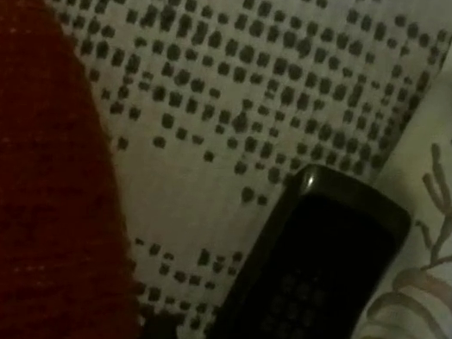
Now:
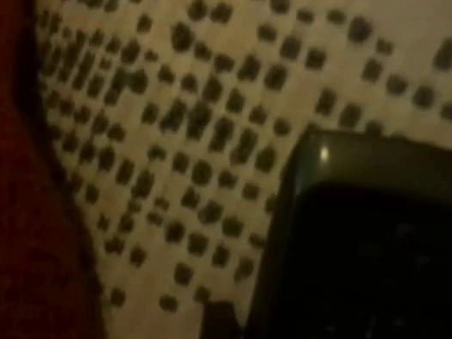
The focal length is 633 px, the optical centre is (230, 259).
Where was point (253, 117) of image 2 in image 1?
[203, 13]
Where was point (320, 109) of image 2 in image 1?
[245, 5]
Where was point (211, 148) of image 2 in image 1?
[178, 35]
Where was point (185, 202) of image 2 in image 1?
[164, 72]
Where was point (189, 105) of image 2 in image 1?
[159, 8]
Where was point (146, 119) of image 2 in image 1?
[129, 20]
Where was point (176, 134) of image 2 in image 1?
[152, 28]
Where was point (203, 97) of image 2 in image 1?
[168, 2]
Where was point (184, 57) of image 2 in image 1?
out of view
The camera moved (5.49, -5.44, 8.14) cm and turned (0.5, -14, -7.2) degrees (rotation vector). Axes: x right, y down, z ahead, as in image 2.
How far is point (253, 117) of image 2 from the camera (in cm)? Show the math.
Match in image 1: (203, 13)
Lens distortion: small
Corrected for the turn = (203, 13) rotated by (-0.5, 14, 7.2) degrees = (391, 22)
Parallax in x = 391 - 253 = 138 px
Pixels from centre = 391 - 230 = 161 px
Depth = (focal length · move right - pixels from centre · move ahead) / parallax = (633 · 5.49 - 161 · 8.14) / 138 = (3475.17 - 1310.54) / 138 = 2164.63 / 138 = 15.7 cm
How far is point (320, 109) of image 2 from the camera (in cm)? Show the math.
Match in image 1: (245, 5)
Lens distortion: small
Corrected for the turn = (245, 5) rotated by (-0.5, 14, 7.2) degrees = (436, 15)
Parallax in x = 436 - 320 = 116 px
Pixels from centre = 436 - 230 = 206 px
Depth = (focal length · move right - pixels from centre · move ahead) / parallax = (633 · 5.49 - 206 · 8.14) / 116 = (3475.17 - 1676.84) / 116 = 1798.33 / 116 = 15.5 cm
